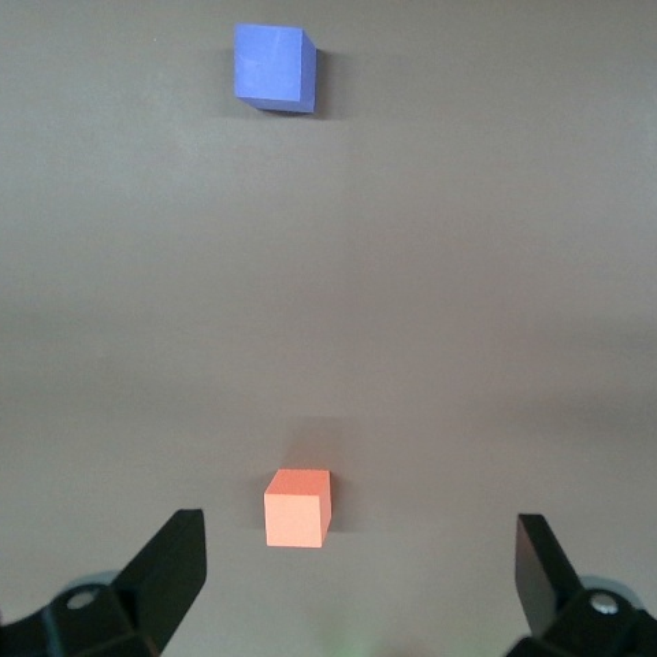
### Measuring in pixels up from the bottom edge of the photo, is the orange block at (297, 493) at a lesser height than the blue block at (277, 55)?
Yes

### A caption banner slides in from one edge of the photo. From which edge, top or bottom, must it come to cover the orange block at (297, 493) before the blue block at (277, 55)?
Bottom

